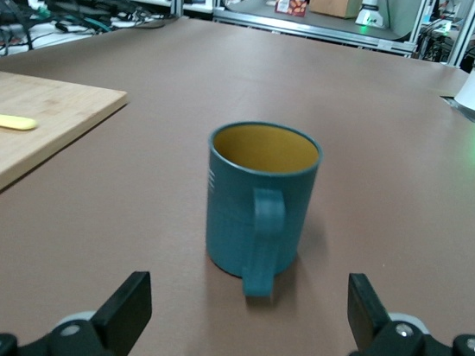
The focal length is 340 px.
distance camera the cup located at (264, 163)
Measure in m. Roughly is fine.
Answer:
0.28 meters
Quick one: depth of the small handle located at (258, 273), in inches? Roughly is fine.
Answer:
8 inches
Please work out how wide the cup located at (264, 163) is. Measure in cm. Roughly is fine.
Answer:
7 centimeters
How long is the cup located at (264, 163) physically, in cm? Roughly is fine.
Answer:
13 centimeters
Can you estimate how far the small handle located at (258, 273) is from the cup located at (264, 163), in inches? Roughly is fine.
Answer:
4 inches
